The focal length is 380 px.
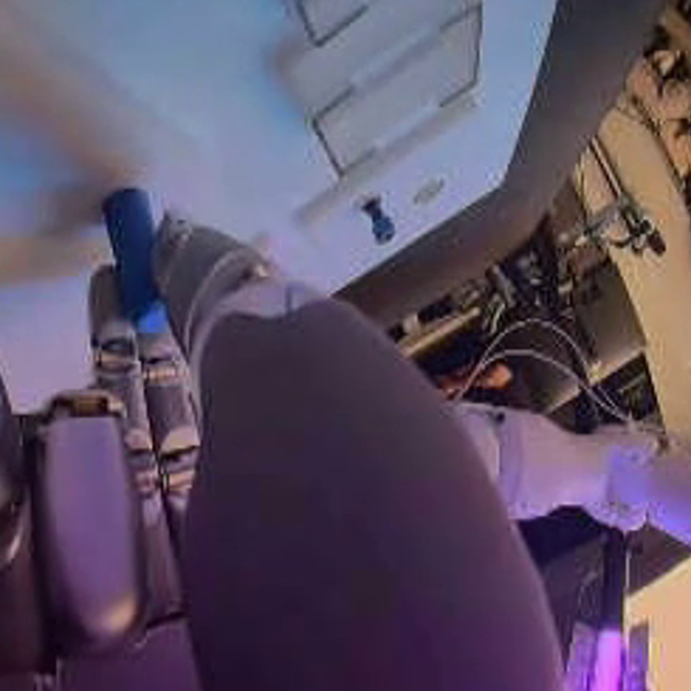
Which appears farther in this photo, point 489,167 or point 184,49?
point 489,167

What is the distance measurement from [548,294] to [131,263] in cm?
78.2

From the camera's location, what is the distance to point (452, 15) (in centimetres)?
11.0

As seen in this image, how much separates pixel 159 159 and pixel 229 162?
0.102 ft

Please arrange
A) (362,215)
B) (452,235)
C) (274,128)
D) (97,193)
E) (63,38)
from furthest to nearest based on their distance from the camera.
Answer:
(452,235) > (362,215) > (274,128) > (97,193) > (63,38)

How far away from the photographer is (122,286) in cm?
10.6

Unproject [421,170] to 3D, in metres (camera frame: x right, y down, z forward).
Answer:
(0.048, -0.083, 0.223)

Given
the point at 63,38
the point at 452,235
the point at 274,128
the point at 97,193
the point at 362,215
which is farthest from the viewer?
the point at 452,235

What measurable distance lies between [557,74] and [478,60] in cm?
13.5

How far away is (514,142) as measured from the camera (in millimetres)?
276

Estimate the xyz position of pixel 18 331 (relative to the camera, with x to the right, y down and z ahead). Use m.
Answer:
(-0.146, -0.008, 0.129)

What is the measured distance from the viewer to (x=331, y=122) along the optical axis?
124 millimetres

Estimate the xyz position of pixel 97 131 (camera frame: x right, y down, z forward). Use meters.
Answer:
(-0.070, -0.054, 0.090)

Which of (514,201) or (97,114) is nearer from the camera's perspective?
(97,114)

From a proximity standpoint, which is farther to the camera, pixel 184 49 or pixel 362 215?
pixel 362 215

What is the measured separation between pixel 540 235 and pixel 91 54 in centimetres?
79.2

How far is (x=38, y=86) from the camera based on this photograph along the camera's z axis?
67mm

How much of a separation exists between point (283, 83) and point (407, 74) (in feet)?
0.14

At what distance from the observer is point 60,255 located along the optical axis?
116mm

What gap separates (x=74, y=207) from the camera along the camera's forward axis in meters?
0.10

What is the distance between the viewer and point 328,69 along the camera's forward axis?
0.11 meters

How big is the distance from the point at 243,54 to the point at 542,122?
0.855ft

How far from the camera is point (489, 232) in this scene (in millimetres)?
484
